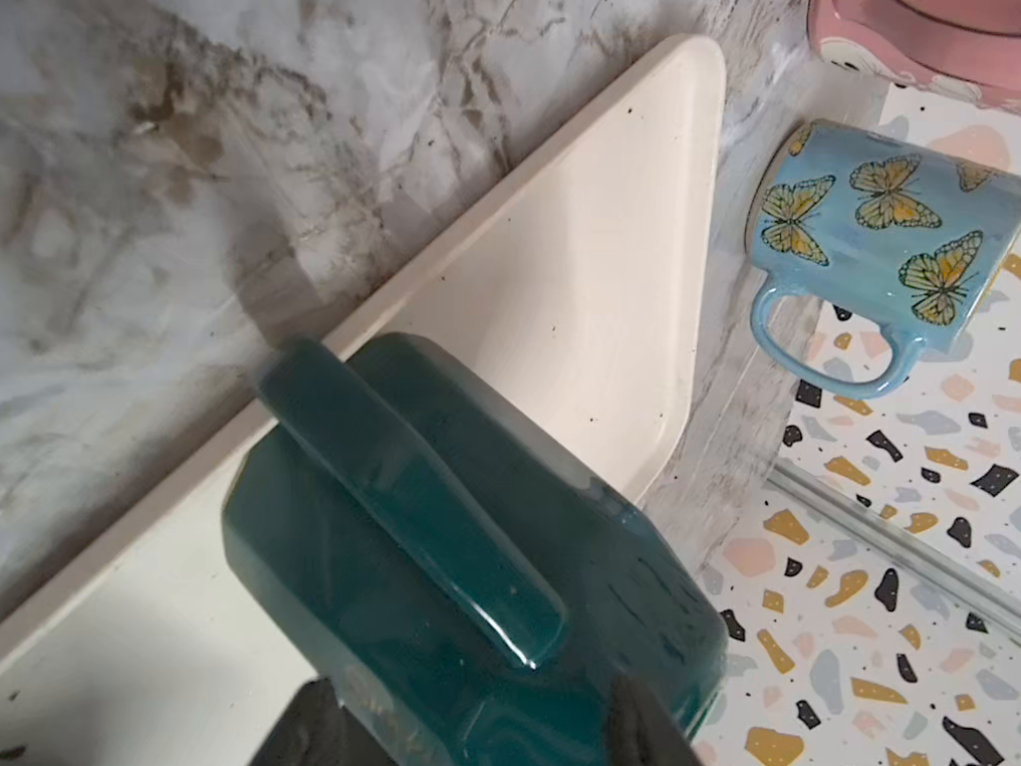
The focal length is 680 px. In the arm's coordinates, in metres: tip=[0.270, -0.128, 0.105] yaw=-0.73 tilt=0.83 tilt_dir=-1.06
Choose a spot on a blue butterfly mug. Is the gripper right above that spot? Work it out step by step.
Blue butterfly mug: pixel (885, 224)
Going straight down, the gripper lands at: (146, 374)
Offset right in the image ≈ 0.321 m
Offset up in the image ≈ -0.077 m (measured in the arm's xy plane; from this camera angle, the point appears above the landing spot)
Image right, in the arm's axes = (cos(yaw), sin(yaw)) = (cos(-0.73), sin(-0.73)) = (0.745, -0.667)
Image up, in the arm's axes = (-sin(yaw), cos(yaw)) = (0.667, 0.745)
Move = offset right × image right + offset up × image up = 0.321 × (0.745, -0.667) + (-0.077) × (0.667, 0.745) = (0.188, -0.271) m
Goal = tip + move = (0.270, -0.128) + (0.188, -0.271) = (0.458, -0.399) m
Length of the move = √(0.188² + (-0.271)²) = 0.330 m
Lined up (within 0.02 m)? 0.330 ≥ 0.02, so no
